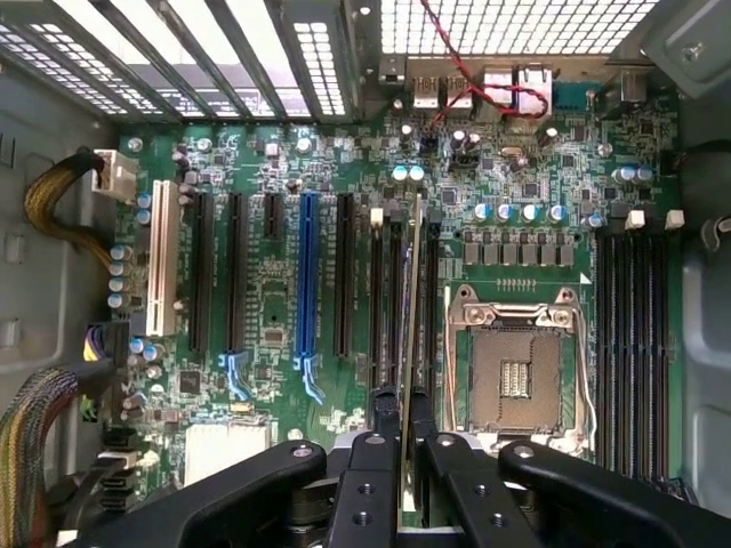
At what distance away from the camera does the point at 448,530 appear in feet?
0.270

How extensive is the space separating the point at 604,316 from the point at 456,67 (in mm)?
154

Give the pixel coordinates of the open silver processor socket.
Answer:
(516,376)

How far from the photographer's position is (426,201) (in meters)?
0.254

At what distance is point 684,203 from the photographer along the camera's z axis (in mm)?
246

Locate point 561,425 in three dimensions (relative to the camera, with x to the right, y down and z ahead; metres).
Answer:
(0.107, 0.079, 0.243)

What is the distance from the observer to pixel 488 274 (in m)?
0.251

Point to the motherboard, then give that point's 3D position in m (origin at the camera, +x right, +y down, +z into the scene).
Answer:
(274, 331), at (-0.051, 0.030, 0.255)

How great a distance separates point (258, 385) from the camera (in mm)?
254

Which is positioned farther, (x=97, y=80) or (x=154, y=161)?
(x=154, y=161)

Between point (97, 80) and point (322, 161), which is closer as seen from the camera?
point (97, 80)

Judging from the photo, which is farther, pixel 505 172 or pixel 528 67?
pixel 505 172

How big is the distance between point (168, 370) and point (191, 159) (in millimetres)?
123

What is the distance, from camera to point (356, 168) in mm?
258

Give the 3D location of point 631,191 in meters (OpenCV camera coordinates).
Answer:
(0.150, -0.050, 0.250)

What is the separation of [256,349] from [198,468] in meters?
0.070

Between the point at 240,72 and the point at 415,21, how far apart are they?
82 millimetres

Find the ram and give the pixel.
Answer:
[414, 297]

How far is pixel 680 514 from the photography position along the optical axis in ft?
0.256

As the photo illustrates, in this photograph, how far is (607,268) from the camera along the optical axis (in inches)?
9.64
